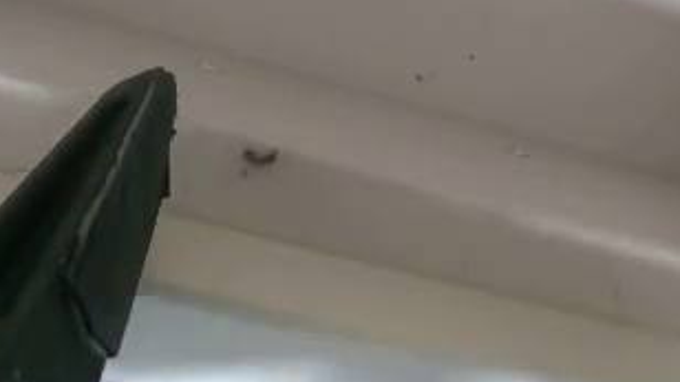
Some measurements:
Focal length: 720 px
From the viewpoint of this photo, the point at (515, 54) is 27.3 cm away.
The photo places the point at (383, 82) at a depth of 27.5 cm.
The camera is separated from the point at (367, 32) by 27.1 cm.
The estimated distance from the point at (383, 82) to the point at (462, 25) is 3.8 cm.
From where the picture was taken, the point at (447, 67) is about 27.4 cm away.
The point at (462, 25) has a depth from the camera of 27.0 cm.
